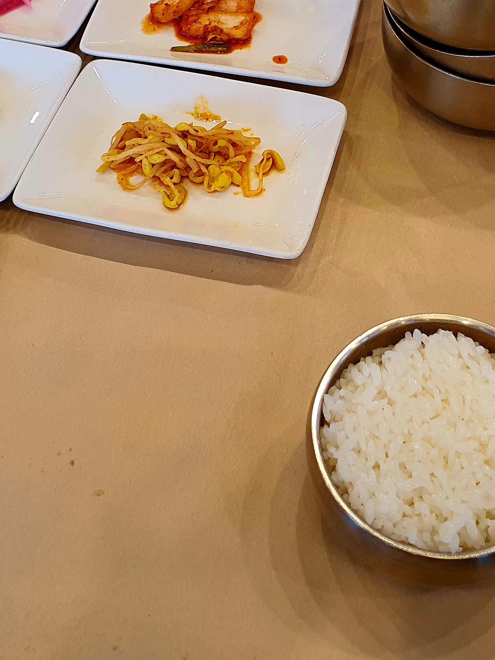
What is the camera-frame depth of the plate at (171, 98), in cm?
53.0
